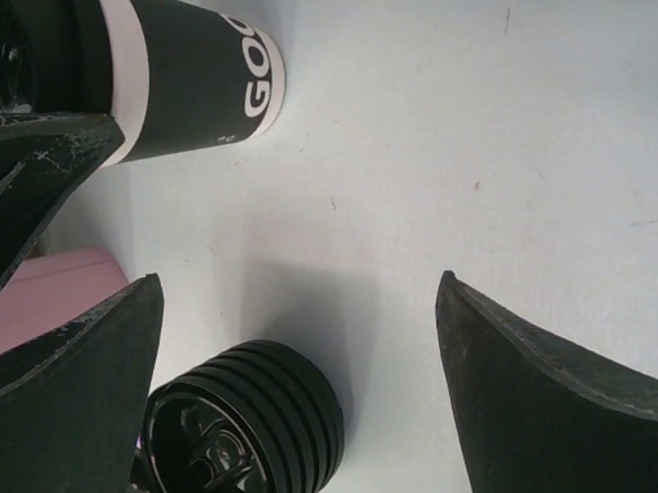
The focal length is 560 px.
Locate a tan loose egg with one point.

No tan loose egg in view

Locate a takeout coffee and estimate the distance from the camera (cm).

(151, 75), 20.7cm

